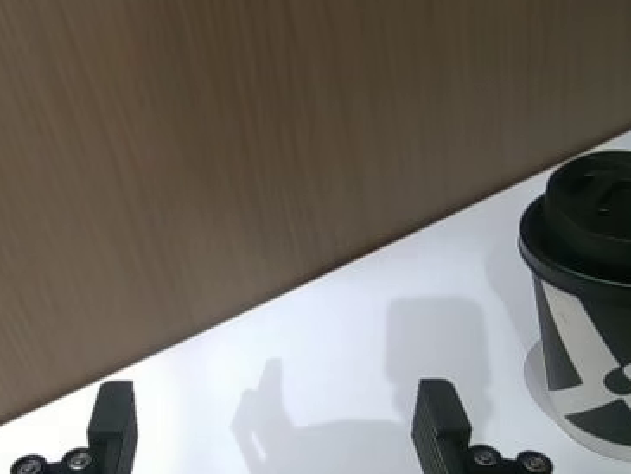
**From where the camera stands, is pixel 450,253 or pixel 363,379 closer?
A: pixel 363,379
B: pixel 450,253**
A: pixel 363,379

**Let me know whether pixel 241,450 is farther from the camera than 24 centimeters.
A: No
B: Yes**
B: Yes

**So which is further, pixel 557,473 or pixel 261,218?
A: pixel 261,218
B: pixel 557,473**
A: pixel 261,218

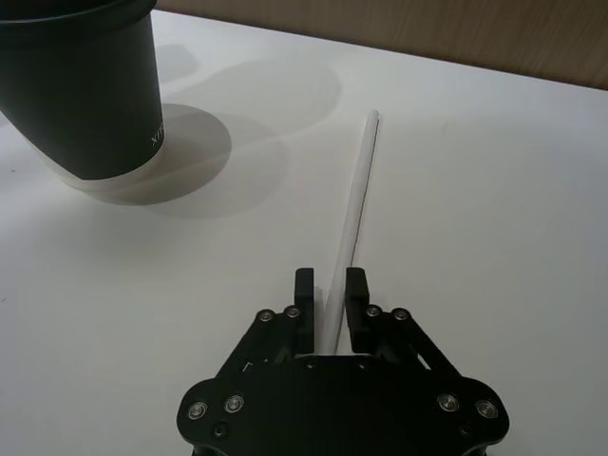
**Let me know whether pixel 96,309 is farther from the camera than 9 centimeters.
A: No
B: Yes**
B: Yes

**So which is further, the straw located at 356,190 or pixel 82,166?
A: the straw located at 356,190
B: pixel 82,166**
A: the straw located at 356,190

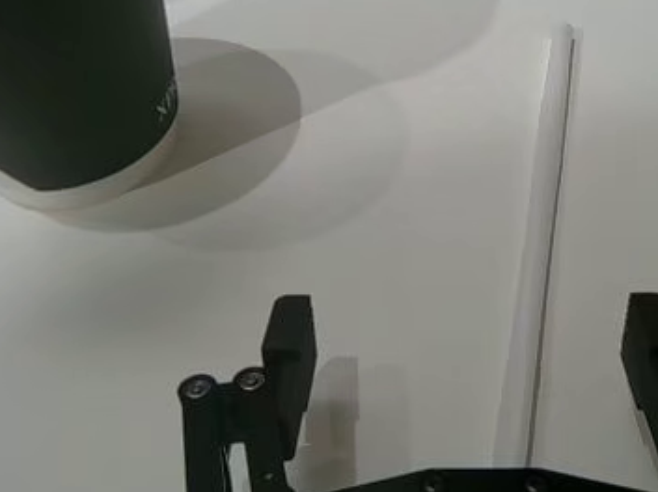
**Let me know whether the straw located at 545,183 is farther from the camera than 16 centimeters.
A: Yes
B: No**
A: Yes

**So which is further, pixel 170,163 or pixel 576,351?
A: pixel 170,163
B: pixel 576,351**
A: pixel 170,163

